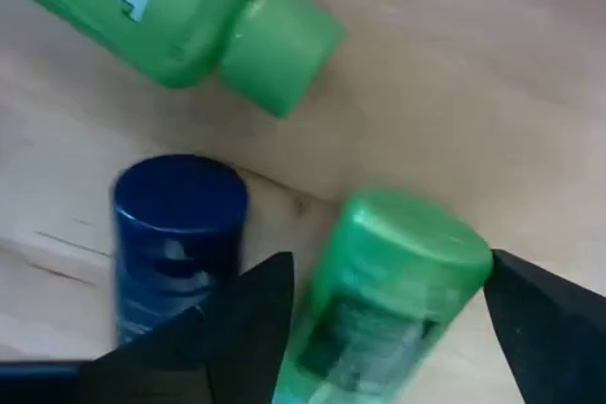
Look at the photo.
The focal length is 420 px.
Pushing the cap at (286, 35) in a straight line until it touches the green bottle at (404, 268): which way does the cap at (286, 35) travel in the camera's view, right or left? right
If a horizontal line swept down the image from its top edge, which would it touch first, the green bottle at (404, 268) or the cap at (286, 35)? the cap
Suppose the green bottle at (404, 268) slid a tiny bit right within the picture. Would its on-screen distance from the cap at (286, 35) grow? yes
